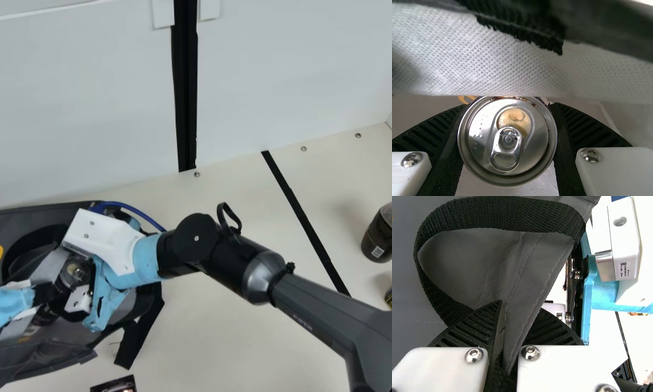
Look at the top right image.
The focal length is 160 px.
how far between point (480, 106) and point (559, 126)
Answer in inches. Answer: 1.8
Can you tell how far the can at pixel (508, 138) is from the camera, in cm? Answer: 8.7
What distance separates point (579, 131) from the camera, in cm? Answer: 8.4
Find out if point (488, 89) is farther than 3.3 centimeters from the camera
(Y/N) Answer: Y.
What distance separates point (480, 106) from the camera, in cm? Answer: 9.0
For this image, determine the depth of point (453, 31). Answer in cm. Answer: 6.3
